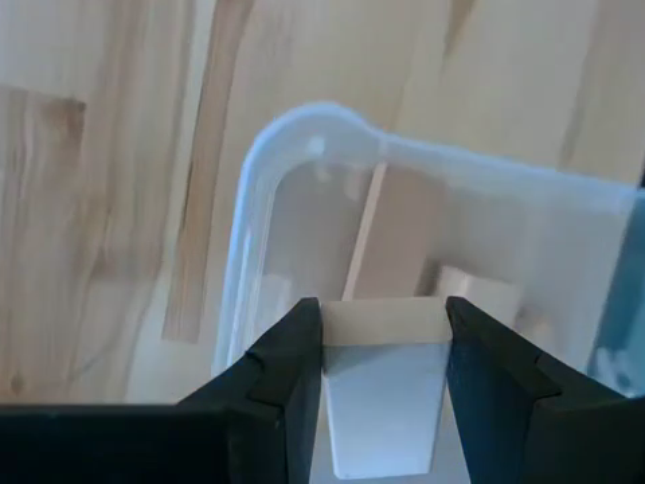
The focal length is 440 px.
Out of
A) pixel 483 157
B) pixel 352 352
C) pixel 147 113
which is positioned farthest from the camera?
pixel 483 157

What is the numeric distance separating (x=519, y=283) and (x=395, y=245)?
7.9 cm

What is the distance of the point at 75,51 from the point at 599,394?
0.211 metres

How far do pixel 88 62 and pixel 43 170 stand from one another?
0.048m

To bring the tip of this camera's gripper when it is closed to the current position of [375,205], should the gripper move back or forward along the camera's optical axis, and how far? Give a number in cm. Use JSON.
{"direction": "forward", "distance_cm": 8.0}

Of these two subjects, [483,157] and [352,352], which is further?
[483,157]

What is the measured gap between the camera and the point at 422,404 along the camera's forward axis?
0.108m

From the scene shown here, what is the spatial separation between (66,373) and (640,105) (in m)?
0.312

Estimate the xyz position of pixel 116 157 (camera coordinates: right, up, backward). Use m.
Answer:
(-0.088, 0.036, -0.189)

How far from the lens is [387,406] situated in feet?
0.356

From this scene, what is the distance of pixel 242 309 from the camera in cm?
20.6

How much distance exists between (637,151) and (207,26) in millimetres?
224

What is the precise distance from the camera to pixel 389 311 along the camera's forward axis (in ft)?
0.333

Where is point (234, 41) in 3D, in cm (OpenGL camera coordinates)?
(-3.8, 8.6, -18.9)

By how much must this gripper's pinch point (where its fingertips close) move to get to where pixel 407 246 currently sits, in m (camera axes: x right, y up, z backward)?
(0.023, 0.018, -0.085)

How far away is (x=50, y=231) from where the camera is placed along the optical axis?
0.624ft

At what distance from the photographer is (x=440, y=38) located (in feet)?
0.657

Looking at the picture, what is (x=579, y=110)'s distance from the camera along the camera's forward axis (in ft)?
0.706

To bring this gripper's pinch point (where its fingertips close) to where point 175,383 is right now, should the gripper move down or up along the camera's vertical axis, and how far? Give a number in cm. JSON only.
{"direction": "down", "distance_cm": 4.7}

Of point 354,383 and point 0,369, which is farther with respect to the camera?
point 0,369

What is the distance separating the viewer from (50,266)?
0.630 feet

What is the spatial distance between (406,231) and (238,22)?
11.6cm

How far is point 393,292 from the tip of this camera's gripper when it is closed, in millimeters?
88

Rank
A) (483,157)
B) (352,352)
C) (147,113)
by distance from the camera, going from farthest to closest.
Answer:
(483,157) > (147,113) > (352,352)

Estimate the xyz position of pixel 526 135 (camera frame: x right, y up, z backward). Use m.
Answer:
(0.102, 0.053, -0.213)

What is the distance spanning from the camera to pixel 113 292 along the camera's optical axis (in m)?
0.197

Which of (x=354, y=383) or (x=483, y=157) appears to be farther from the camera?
(x=483, y=157)
